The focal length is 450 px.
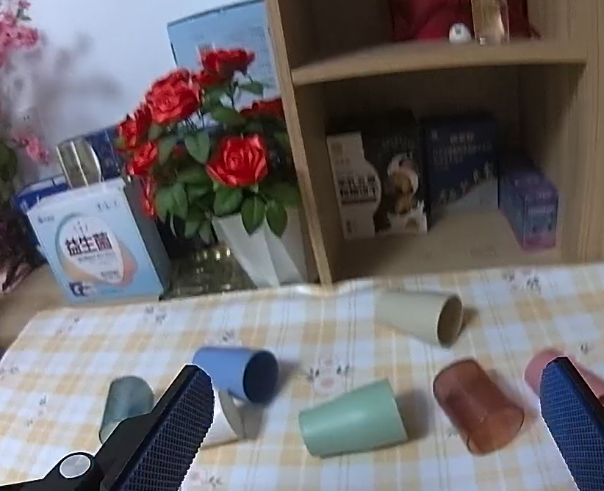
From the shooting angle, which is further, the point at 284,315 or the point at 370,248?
the point at 370,248

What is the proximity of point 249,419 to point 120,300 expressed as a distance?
1.689ft

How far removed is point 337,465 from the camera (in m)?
0.451

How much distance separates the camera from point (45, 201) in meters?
0.868

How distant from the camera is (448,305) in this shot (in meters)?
0.572

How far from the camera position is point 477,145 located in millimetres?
854

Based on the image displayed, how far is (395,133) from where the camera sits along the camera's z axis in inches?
31.57

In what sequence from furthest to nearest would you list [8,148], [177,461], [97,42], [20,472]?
1. [8,148]
2. [97,42]
3. [20,472]
4. [177,461]

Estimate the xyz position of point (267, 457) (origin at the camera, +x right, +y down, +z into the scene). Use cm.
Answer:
(-4.5, 24.0, 48.0)

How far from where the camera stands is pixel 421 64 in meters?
0.540

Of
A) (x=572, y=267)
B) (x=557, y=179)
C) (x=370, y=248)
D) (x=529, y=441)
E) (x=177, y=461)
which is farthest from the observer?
(x=370, y=248)

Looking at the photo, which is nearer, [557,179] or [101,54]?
[557,179]

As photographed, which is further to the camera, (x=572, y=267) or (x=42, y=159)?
(x=42, y=159)

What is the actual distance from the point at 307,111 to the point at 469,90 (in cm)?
40.9

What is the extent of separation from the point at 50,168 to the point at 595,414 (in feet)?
4.350

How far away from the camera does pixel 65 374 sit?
0.684 m

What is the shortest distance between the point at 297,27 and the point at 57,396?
2.261ft

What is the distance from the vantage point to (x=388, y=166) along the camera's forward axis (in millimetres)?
832

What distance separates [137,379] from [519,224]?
695 mm

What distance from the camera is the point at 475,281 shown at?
67.7 centimetres

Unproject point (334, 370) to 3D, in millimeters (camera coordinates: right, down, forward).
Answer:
(41, 165, 582)

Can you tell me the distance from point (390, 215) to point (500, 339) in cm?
38.3

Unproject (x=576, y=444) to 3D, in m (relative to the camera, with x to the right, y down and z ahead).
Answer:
(0.062, 0.046, 0.083)
